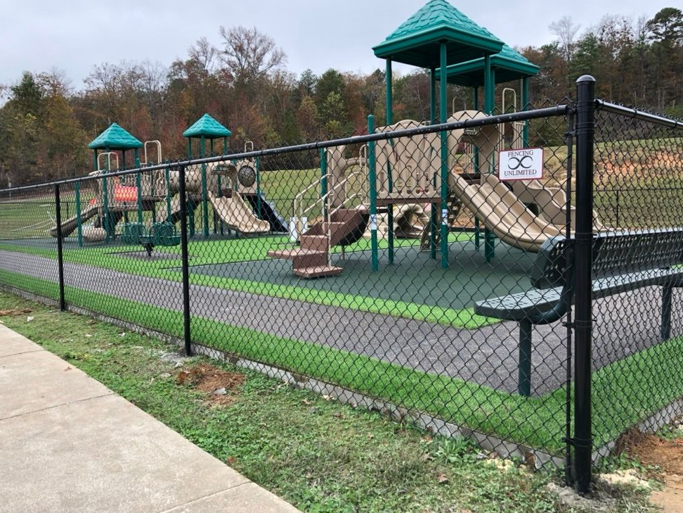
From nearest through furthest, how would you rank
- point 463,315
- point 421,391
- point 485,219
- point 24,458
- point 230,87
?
point 24,458
point 421,391
point 463,315
point 485,219
point 230,87

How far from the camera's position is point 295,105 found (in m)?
55.4

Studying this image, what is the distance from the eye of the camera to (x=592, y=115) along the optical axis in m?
2.16

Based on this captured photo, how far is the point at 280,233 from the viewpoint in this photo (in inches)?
594

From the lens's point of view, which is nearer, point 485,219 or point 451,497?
point 451,497

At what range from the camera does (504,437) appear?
8.88 feet

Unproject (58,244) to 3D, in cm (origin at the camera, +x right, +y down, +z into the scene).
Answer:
(-340, -14, 656)

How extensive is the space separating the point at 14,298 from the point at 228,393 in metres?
5.54

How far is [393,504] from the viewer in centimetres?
225

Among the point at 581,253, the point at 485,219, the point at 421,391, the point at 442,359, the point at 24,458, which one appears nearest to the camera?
the point at 581,253

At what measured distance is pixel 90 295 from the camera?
7.13 meters

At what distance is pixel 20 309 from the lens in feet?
22.3

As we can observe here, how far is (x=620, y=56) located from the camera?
4681 centimetres

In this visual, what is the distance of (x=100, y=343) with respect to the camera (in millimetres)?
5059

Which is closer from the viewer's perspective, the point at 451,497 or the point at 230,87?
the point at 451,497

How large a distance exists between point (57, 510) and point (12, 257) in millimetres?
12347

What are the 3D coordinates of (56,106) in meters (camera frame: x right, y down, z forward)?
(-25.18, -13.22, 48.27)

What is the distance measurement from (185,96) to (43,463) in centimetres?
5106

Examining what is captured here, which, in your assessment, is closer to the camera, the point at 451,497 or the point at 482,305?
the point at 451,497

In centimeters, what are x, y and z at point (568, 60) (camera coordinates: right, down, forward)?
(2053, -1770, 5006)

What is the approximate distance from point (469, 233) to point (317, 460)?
49.1 ft

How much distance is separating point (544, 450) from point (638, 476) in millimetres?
396

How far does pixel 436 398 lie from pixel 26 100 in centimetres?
6113
